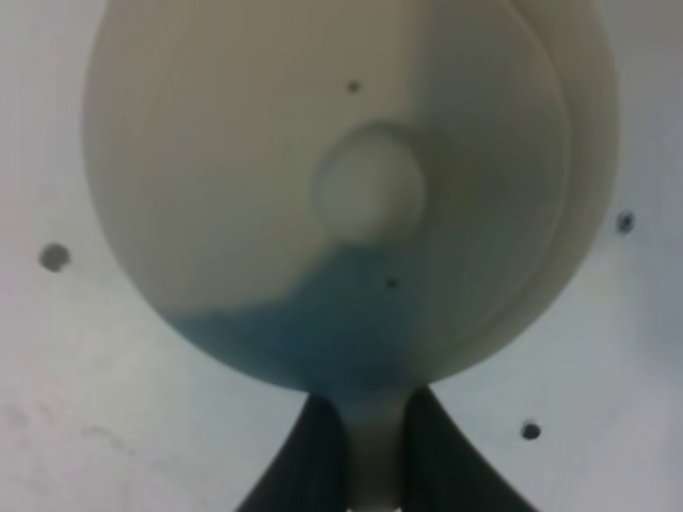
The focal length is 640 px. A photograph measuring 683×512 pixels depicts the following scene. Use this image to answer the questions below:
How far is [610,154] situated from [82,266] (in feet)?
0.50

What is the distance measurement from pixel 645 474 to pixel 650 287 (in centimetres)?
6.1

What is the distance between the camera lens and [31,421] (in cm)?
19.0

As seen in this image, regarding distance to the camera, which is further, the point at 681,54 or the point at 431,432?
the point at 681,54

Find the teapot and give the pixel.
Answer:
(212,161)

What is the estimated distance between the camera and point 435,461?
9.0cm

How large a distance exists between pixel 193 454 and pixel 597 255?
13.4 centimetres

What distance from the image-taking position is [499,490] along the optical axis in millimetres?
83

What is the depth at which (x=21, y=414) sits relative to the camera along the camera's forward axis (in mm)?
189

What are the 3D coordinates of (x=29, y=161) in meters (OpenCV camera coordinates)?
(-0.084, -0.027, 0.176)

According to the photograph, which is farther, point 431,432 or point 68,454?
point 68,454

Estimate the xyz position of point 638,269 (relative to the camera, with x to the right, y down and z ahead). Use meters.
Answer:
(0.090, 0.003, 0.195)

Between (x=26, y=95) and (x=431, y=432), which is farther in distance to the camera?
(x=26, y=95)

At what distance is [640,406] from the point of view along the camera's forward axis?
20.2 cm

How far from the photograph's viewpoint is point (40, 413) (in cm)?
18.9

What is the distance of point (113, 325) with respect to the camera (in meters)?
0.18

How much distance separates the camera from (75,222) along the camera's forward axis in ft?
0.59
